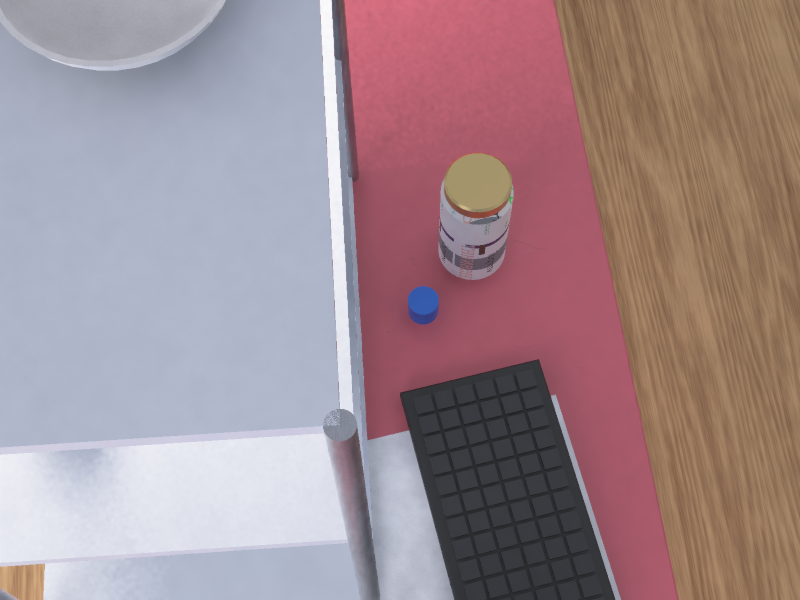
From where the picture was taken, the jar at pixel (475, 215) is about 41.6 in away.
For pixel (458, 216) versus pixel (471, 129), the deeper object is pixel (471, 129).
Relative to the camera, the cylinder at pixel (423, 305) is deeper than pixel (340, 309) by 16.3 in.
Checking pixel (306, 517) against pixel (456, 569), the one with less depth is pixel (306, 517).
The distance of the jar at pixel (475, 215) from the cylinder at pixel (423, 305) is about 4.8 in.
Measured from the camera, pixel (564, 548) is 41.6 in away.
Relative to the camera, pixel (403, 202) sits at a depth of 47.7 in.
